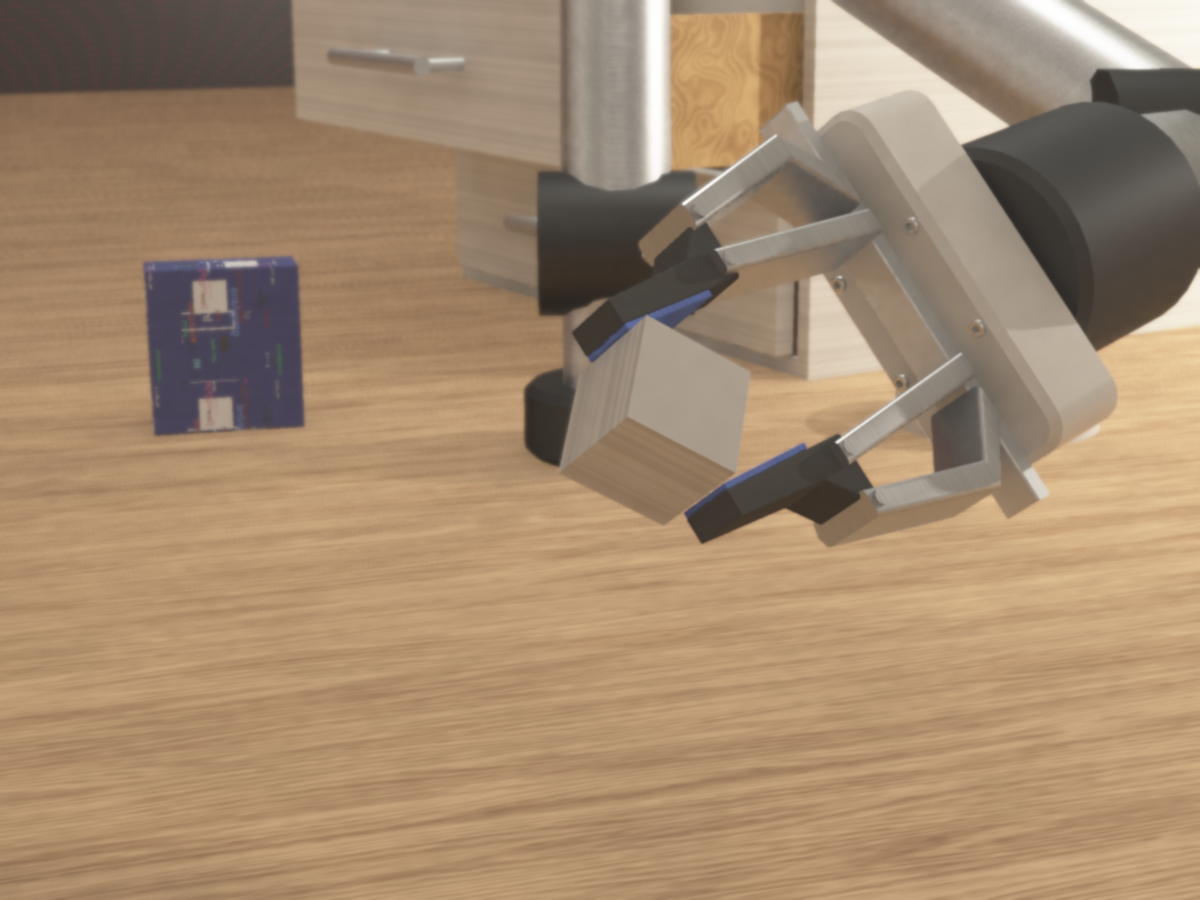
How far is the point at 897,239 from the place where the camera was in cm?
56.8

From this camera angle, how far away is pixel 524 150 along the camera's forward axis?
111.2 centimetres

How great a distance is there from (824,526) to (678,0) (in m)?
0.851

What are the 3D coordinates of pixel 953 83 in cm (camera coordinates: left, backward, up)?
(-13.4, -76.6, 13.9)

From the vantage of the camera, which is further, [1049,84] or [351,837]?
[1049,84]

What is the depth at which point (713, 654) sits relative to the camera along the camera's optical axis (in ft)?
2.319

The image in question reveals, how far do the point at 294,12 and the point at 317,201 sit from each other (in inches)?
21.96

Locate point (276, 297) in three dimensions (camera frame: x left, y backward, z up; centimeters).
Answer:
(16.2, -101.4, 7.7)

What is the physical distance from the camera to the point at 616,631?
2.397 feet

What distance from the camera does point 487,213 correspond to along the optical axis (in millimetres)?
1415

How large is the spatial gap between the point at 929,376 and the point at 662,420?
101 millimetres

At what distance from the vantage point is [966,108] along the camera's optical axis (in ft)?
3.797

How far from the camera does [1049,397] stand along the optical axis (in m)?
0.553

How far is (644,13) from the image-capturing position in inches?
36.87

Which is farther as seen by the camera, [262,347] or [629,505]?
[262,347]

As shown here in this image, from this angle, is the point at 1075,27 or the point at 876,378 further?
the point at 876,378

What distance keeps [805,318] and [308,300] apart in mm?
410
